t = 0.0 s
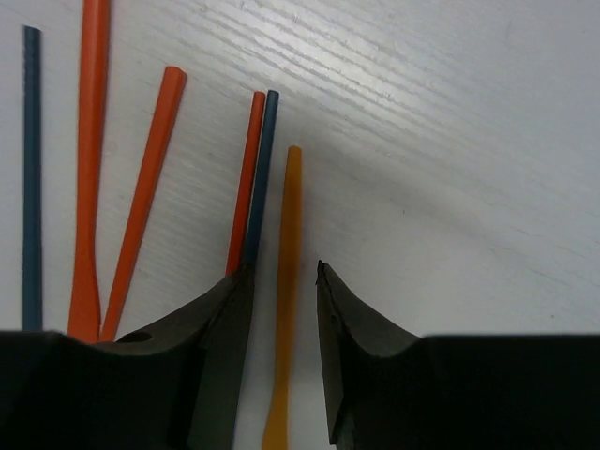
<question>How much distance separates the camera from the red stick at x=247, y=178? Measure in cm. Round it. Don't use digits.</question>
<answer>Fifteen centimetres.</answer>
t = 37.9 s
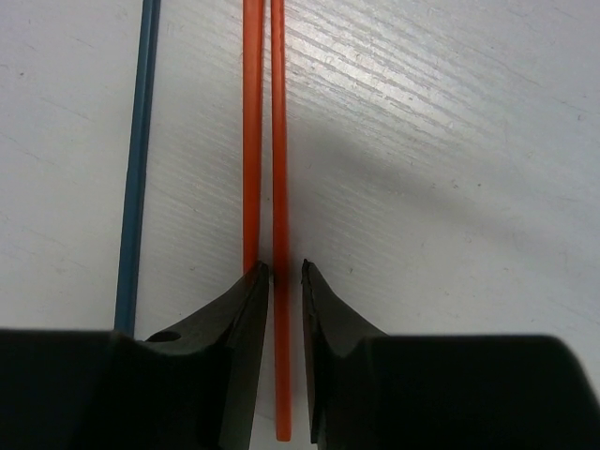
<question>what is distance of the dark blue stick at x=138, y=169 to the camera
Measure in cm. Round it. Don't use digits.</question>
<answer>Fourteen centimetres.</answer>
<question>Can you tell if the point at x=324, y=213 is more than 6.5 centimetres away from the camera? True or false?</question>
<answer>True.</answer>
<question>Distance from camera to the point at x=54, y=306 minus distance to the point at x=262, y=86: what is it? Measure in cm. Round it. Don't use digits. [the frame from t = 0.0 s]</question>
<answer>Three centimetres.</answer>
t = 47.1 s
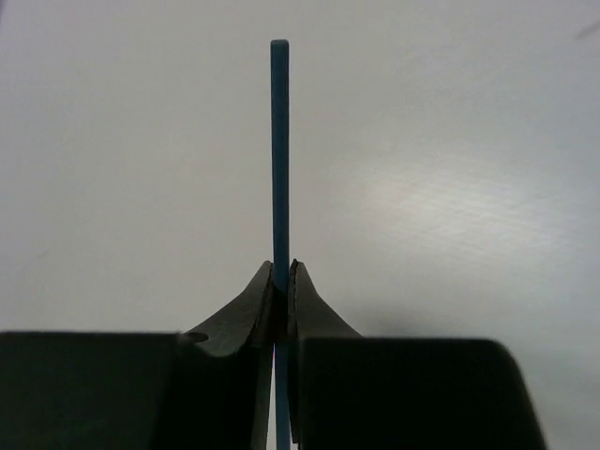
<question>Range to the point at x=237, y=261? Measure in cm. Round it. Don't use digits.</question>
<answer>Thirty centimetres.</answer>
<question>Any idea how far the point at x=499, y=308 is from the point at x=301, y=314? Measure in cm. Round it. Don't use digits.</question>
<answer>Nineteen centimetres.</answer>
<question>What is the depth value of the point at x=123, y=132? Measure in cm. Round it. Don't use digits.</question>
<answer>Thirty-seven centimetres.</answer>
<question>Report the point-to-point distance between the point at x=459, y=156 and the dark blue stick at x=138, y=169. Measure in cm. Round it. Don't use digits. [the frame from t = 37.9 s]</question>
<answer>Twelve centimetres.</answer>
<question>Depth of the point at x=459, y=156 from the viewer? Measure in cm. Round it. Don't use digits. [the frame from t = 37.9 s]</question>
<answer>Fourteen centimetres.</answer>
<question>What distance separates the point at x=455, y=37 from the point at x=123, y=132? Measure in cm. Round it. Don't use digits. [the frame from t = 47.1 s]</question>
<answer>Thirty-two centimetres.</answer>
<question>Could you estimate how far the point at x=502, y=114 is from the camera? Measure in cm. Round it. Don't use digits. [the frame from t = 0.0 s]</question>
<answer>Fourteen centimetres.</answer>
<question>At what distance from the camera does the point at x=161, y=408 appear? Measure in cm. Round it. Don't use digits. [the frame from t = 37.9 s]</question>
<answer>Four centimetres.</answer>
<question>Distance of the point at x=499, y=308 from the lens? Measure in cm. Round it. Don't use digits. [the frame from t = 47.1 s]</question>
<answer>Twenty-three centimetres.</answer>
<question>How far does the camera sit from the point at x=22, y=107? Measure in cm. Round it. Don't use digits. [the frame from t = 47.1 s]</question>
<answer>Forty-five centimetres.</answer>
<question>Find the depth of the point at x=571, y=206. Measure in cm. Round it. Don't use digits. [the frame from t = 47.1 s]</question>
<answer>Twenty-two centimetres.</answer>
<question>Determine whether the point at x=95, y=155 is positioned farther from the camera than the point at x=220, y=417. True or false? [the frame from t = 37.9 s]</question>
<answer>True.</answer>
